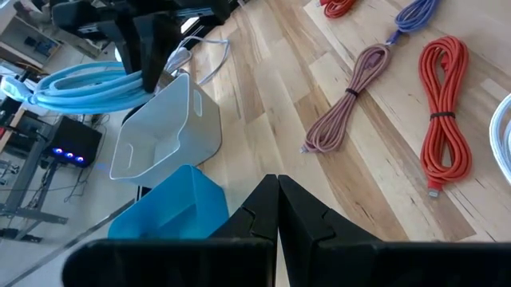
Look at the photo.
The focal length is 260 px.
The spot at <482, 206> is 0.0 centimetres above the table.
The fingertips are 17.4 centimetres off the table.
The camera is 26.3 centimetres above the table.
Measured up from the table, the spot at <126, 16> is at 21.6 centimetres.
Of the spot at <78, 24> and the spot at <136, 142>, the spot at <136, 142> is lower.
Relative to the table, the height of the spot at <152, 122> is 5.3 centimetres.
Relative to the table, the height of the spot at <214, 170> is 0.0 centimetres.
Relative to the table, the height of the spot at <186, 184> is 4.6 centimetres.
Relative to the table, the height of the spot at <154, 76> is 16.7 centimetres.
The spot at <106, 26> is 22.5 centimetres above the table.
